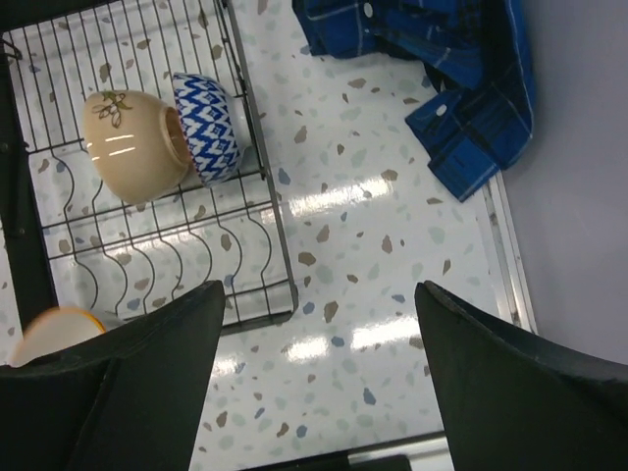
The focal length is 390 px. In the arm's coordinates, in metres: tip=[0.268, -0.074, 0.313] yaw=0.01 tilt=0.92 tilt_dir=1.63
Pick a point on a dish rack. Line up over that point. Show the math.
Dish rack: pixel (94, 252)
Spot straight below the gripper: (339, 268)
Gap right in the image ≈ -0.298 m
Gap up in the image ≈ 0.019 m
Image right, in the arm's axes = (cos(yaw), sin(yaw)) = (cos(0.01), sin(0.01)) = (1.000, 0.010)
Image up, in the arm's axes = (-sin(yaw), cos(yaw)) = (-0.010, 1.000)
Move = gap right × image right + gap up × image up = -0.298 × (1.000, 0.010) + 0.019 × (-0.010, 1.000) = (-0.298, 0.016) m
Goal = tip + move = (0.268, -0.074) + (-0.298, 0.016) = (-0.030, -0.058) m
Length of the move = √((-0.298)² + 0.016²) = 0.298 m
Lined up already (within 0.02 m)? 0.298 ≥ 0.02, so no
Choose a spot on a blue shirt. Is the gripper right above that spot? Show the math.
Blue shirt: pixel (474, 128)
Spot straight below the gripper: (339, 268)
Gap right in the image ≈ 0.143 m
Gap up in the image ≈ 0.148 m
Image right, in the arm's axes = (cos(yaw), sin(yaw)) = (cos(0.01), sin(0.01)) = (1.000, 0.010)
Image up, in the arm's axes = (-sin(yaw), cos(yaw)) = (-0.010, 1.000)
Move = gap right × image right + gap up × image up = 0.143 × (1.000, 0.010) + 0.148 × (-0.010, 1.000) = (0.142, 0.149) m
Goal = tip + move = (0.268, -0.074) + (0.142, 0.149) = (0.410, 0.075) m
Length of the move = √(0.142² + 0.149²) = 0.206 m
Lined up (within 0.02 m)? 0.206 ≥ 0.02, so no
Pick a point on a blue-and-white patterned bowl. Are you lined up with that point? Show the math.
Blue-and-white patterned bowl: pixel (212, 117)
Spot straight below the gripper: (339, 268)
Gap right in the image ≈ -0.110 m
Gap up in the image ≈ 0.138 m
Image right, in the arm's axes = (cos(yaw), sin(yaw)) = (cos(0.01), sin(0.01)) = (1.000, 0.010)
Image up, in the arm's axes = (-sin(yaw), cos(yaw)) = (-0.010, 1.000)
Move = gap right × image right + gap up × image up = -0.110 × (1.000, 0.010) + 0.138 × (-0.010, 1.000) = (-0.111, 0.137) m
Goal = tip + move = (0.268, -0.074) + (-0.111, 0.137) = (0.157, 0.063) m
Length of the move = √((-0.111)² + 0.137²) = 0.176 m
Lined up (within 0.02 m)? 0.176 ≥ 0.02, so no
